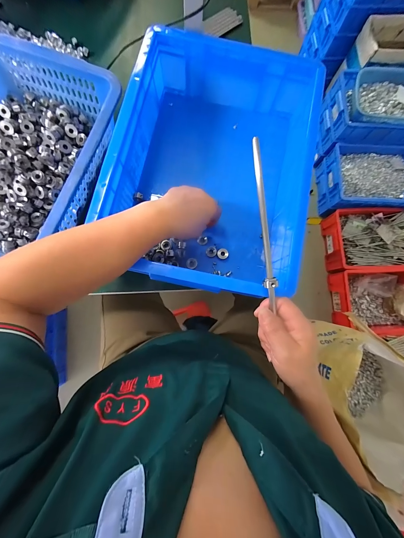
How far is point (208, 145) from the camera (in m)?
0.327
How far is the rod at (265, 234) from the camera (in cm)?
27.3
